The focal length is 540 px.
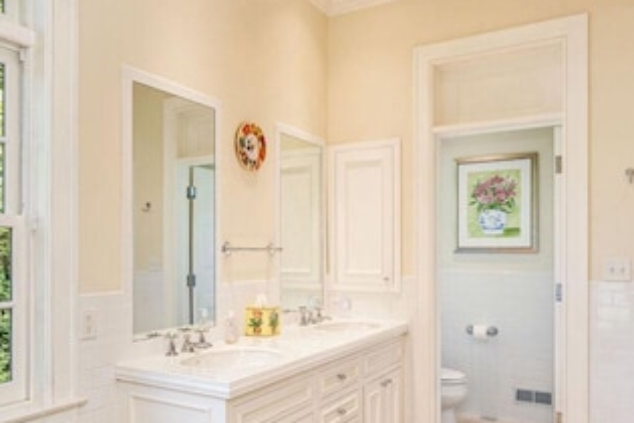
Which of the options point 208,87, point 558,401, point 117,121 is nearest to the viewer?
point 117,121

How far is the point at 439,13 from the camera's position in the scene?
3389 millimetres

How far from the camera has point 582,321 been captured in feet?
9.36

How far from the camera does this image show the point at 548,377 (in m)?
3.92

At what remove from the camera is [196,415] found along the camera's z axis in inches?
70.6

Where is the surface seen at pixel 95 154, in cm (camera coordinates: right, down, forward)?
(-82, -20, 199)

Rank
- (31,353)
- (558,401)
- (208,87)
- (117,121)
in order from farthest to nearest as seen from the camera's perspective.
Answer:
(558,401), (208,87), (117,121), (31,353)

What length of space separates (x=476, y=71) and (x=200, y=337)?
229cm

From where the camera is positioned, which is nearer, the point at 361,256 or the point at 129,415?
the point at 129,415

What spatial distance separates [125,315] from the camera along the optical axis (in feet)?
6.69

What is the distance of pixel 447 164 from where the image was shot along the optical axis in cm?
439

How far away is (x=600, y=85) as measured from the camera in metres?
2.94

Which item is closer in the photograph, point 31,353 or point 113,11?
point 31,353

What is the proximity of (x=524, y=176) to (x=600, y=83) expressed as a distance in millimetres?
1227

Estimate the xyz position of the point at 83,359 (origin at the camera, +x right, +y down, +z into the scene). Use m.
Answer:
(-0.84, 0.53, 1.86)

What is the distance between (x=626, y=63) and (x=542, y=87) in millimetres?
433

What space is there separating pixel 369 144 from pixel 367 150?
39 mm

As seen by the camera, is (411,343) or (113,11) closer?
(113,11)

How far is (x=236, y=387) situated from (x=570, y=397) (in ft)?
6.52

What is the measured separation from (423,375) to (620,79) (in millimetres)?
1914

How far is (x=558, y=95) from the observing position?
3.16m

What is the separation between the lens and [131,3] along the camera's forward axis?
7.20ft

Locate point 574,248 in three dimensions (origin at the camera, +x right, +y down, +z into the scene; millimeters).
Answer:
(1348, 210, 2911)
